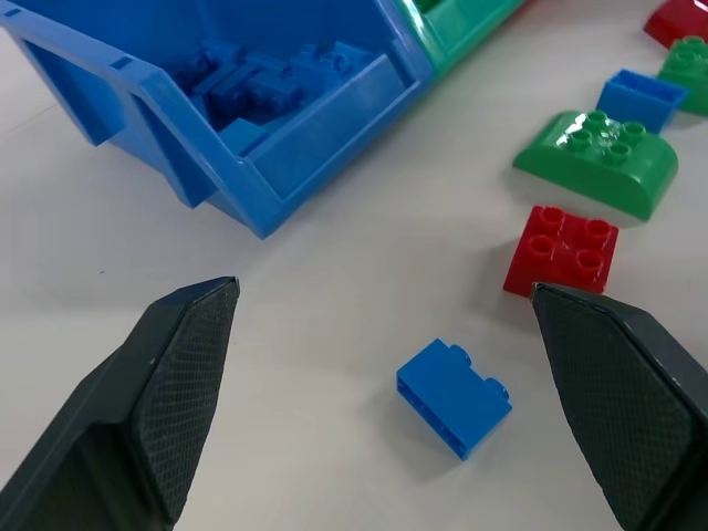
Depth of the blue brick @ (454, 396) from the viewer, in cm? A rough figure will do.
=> 13 centimetres
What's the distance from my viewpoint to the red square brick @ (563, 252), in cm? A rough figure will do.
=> 16 centimetres
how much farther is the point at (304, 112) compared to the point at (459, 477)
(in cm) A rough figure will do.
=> 5 centimetres
